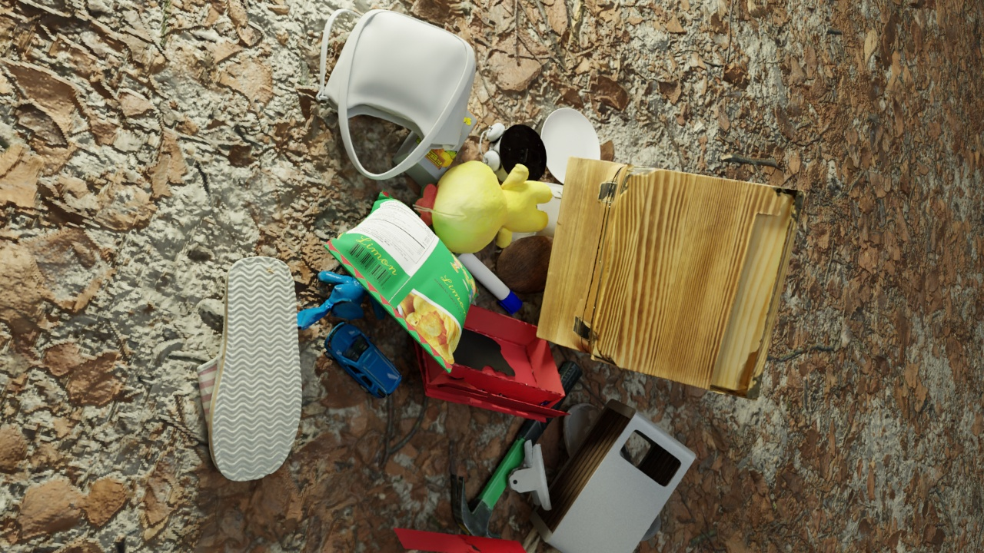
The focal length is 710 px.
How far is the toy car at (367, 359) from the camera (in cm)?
93.4
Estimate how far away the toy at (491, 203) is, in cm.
100.5
